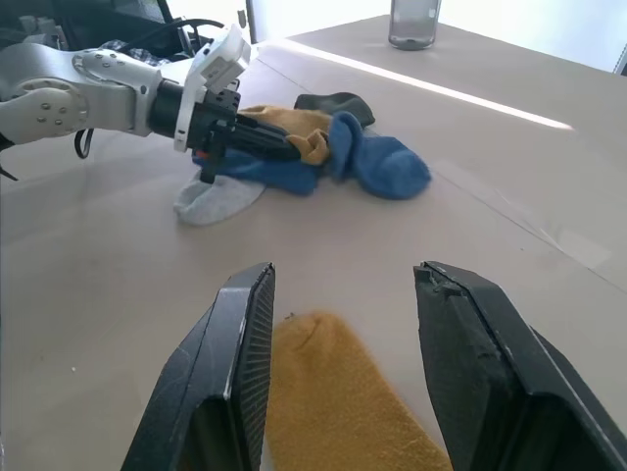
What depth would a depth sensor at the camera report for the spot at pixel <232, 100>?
33.5cm.
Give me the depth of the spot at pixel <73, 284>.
30.0cm.
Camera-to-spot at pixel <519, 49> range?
64.7cm.
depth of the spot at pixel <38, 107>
29.6cm.
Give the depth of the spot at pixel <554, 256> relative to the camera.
30.1cm.
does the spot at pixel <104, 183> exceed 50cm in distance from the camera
No.
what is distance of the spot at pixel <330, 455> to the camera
19.7cm.
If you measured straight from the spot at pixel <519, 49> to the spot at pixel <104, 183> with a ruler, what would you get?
67.5cm.
